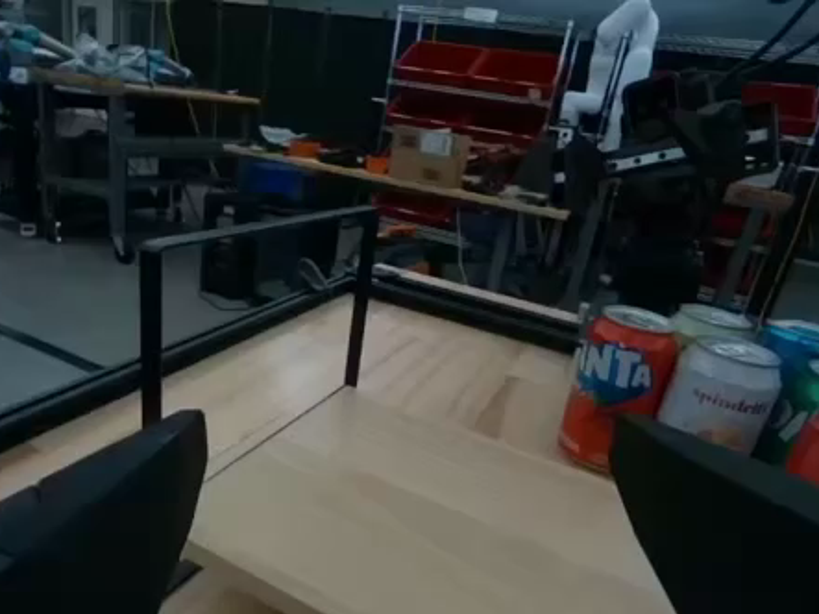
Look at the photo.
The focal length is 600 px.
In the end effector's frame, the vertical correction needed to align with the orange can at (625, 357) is 106mm down.
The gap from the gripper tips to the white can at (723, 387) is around 368mm.
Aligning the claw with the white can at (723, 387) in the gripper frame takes 231mm to the right and 111mm down.
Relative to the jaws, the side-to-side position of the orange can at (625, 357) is 181mm to the right.
